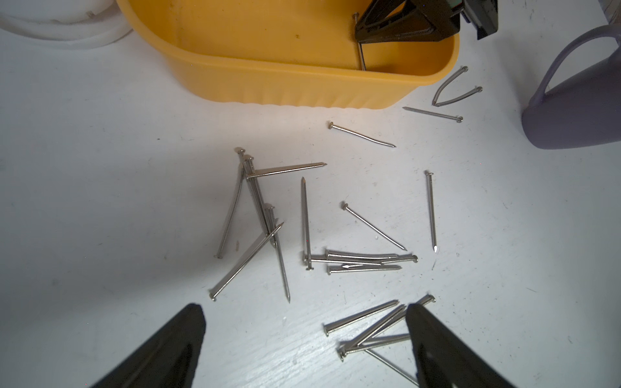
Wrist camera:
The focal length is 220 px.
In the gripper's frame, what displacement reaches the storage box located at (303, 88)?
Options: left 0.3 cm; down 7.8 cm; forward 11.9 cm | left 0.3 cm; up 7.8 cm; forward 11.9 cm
left 0.3 cm; up 7.8 cm; forward 11.9 cm

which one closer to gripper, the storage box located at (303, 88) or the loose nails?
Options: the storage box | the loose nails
the loose nails

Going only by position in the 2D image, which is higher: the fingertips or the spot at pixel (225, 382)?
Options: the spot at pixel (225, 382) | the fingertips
the fingertips

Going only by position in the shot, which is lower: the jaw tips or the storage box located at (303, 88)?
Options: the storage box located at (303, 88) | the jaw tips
the jaw tips

